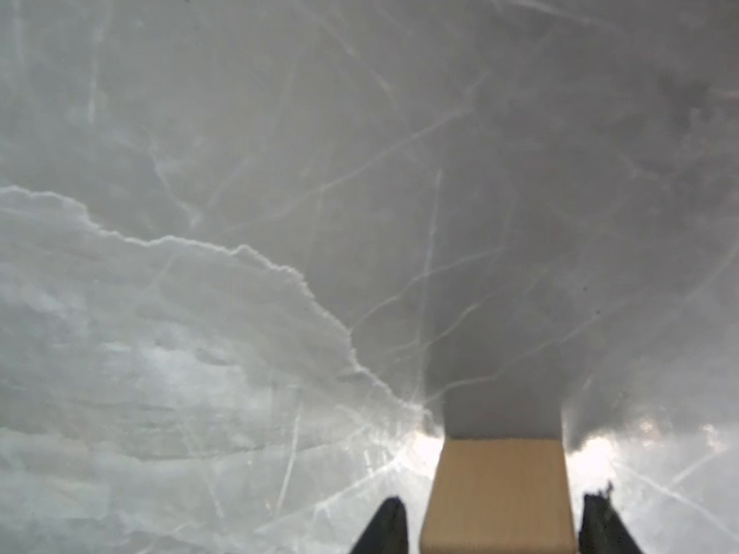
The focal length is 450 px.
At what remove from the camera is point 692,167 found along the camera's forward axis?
0.077m

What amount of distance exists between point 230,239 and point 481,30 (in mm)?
70

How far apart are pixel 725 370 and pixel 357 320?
0.085 m

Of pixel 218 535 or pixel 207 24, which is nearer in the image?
pixel 207 24

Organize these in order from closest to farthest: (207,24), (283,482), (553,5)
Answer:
(553,5)
(207,24)
(283,482)

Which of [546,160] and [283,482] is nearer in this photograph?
[546,160]

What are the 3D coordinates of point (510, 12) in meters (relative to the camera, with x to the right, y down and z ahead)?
(0.027, -0.048, 0.081)

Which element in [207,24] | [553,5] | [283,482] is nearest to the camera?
[553,5]

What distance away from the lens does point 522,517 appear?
86 mm

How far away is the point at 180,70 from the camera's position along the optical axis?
105mm

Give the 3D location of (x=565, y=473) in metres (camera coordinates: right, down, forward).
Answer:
(0.044, 0.041, 0.093)

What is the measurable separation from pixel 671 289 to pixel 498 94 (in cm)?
5.4

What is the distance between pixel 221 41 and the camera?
0.101 meters

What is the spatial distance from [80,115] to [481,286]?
9.4 centimetres

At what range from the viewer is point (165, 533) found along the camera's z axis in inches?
5.70

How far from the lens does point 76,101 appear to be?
11.4 cm

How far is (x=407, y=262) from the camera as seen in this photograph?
10.1cm

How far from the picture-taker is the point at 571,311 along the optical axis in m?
0.092

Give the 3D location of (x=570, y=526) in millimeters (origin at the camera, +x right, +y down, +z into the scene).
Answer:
(40, 46, 83)

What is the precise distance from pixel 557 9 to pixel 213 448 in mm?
128

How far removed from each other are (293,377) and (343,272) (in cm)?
3.0

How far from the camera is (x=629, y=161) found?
0.081 meters

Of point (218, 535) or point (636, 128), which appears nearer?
point (636, 128)
